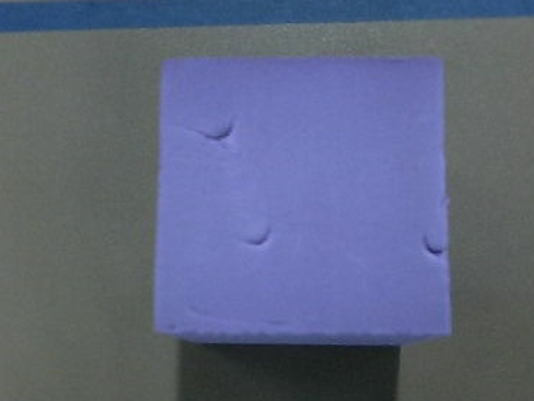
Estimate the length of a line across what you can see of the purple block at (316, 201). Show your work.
Real size ≈ 6.1 cm
Edge pixels: (158, 201), (447, 201)
Size in the image = 447 − 158 = 289 px
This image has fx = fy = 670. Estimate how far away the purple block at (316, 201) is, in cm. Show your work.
Depth = focal length × real size / size in the image = 670 × 6.1 / 289 = 14.1 cm
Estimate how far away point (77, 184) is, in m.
0.21
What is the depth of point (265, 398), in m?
0.20
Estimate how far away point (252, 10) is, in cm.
21.0
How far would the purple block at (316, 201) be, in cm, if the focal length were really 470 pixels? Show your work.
Depth = focal length × real size / size in the image = 470 × 6.1 / 289 = 9.9 cm
